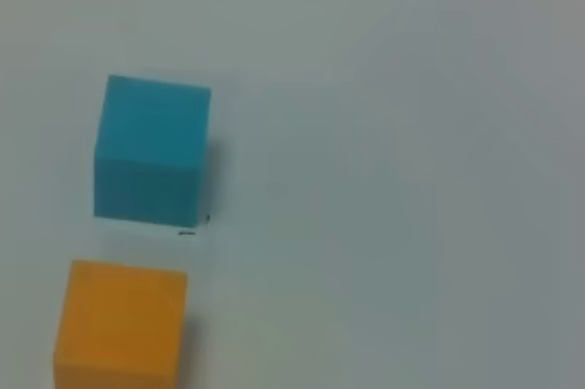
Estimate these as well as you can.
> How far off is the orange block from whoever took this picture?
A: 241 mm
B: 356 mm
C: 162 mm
B
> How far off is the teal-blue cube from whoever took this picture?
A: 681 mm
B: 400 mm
B
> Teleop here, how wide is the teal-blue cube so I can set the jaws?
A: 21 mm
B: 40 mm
B
